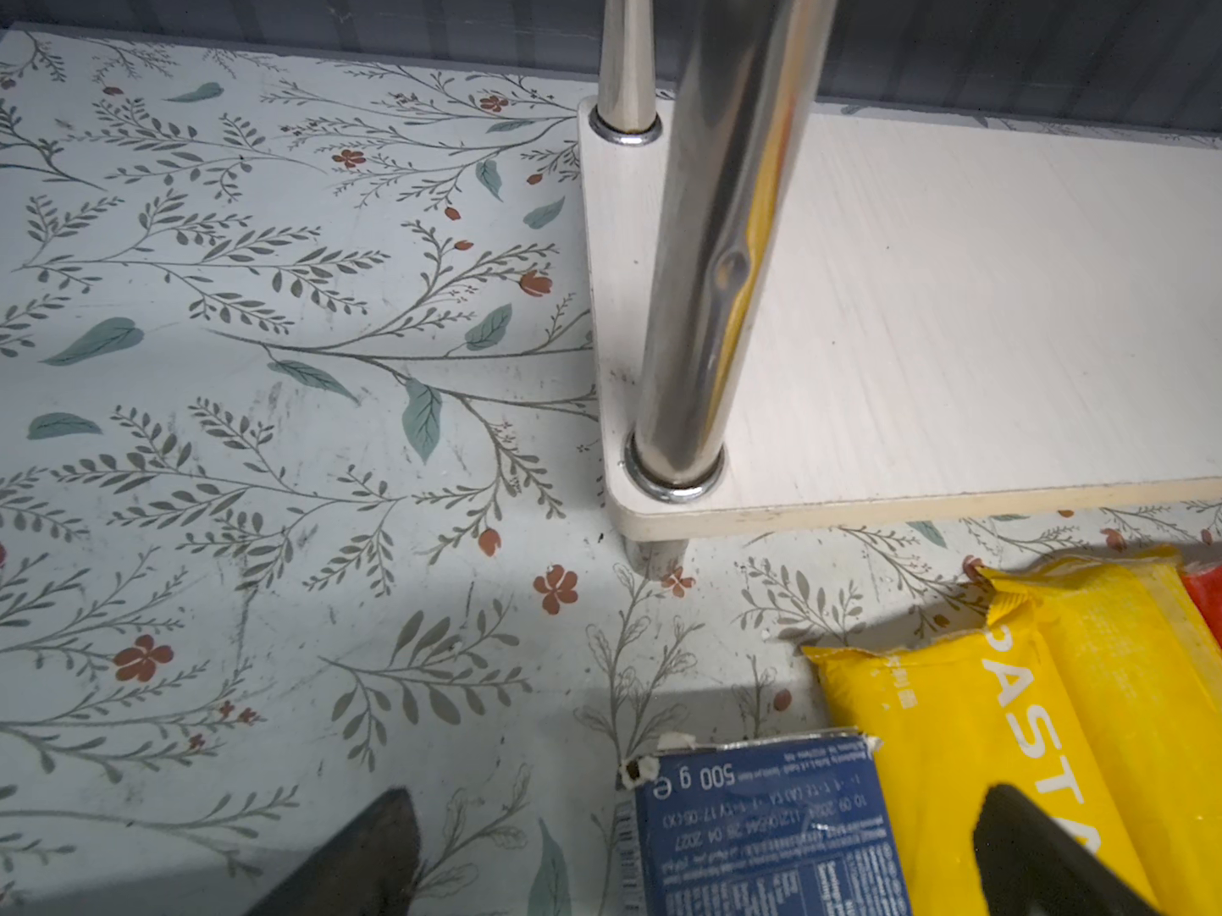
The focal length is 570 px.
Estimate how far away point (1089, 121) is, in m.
0.504
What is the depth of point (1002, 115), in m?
0.482
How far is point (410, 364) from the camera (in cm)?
24.7
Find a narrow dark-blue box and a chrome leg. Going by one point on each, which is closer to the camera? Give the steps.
Narrow dark-blue box: pixel (766, 903), depth ≈ 14.5 cm
Chrome leg: pixel (749, 78), depth ≈ 7.8 cm
Depths: 7.8 < 14.5
Closer: chrome leg
